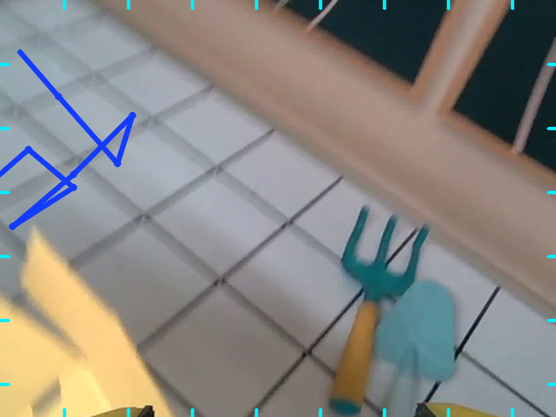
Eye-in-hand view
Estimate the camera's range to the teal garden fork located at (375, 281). about 0.472 m
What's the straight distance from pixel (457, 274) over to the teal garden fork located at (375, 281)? about 0.095 m
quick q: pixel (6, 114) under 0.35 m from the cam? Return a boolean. false
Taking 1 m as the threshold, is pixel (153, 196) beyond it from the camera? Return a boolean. false
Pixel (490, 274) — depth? about 0.514 m
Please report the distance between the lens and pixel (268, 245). about 0.486 m
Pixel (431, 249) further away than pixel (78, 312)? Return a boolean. true
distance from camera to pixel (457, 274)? about 0.505 m
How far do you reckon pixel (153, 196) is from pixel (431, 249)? about 0.287 m
